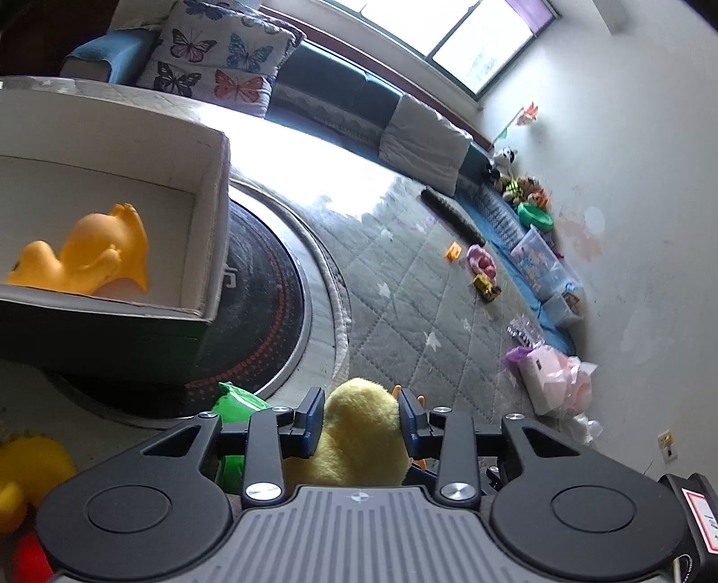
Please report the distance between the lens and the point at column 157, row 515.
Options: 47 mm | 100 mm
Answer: 47 mm
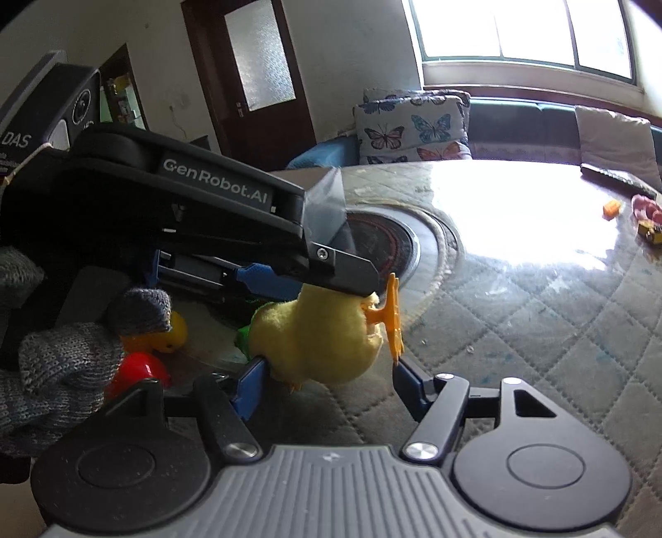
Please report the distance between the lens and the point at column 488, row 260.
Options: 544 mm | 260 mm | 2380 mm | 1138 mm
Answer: 260 mm
